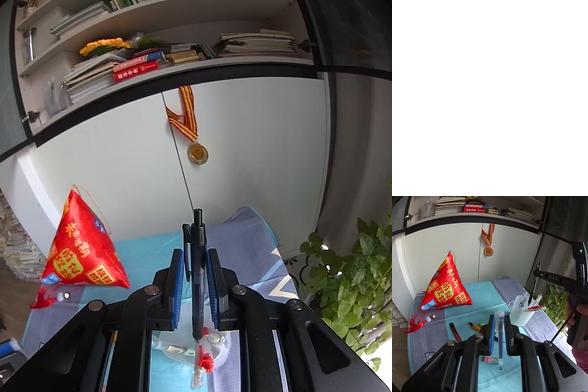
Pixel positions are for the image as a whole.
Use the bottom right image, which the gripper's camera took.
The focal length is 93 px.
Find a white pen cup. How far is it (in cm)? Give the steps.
Position in the image: (520, 312)
Edges: (512, 307), (532, 315)
Apparent span = √((532 - 512)² + (315 - 307)²) = 22 px
Physical span ≈ 6.8 cm
Distance = focal length · physical span / apparent span = 93 · 6.8 / 22 = 28.7 cm
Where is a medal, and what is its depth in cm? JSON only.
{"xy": [488, 251], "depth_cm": 56.0}
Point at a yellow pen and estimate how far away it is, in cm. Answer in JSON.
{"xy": [474, 326], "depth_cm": 28.0}
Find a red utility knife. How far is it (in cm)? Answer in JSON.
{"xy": [455, 331], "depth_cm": 25.0}
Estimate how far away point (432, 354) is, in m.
0.175
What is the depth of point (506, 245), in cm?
59.9
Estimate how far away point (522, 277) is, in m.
0.920
